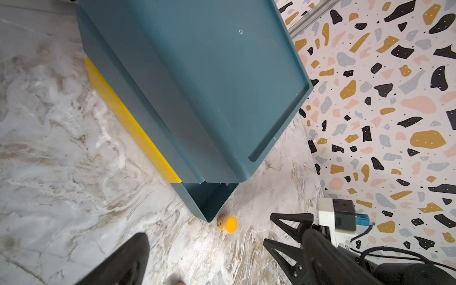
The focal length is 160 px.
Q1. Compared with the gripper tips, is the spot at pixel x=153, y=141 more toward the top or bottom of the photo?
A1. top

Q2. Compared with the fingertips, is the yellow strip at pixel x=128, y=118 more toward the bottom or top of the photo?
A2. top

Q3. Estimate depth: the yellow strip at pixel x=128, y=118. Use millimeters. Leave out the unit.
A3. 233

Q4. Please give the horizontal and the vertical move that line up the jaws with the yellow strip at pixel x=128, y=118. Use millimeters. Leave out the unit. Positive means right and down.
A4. (-142, -20)

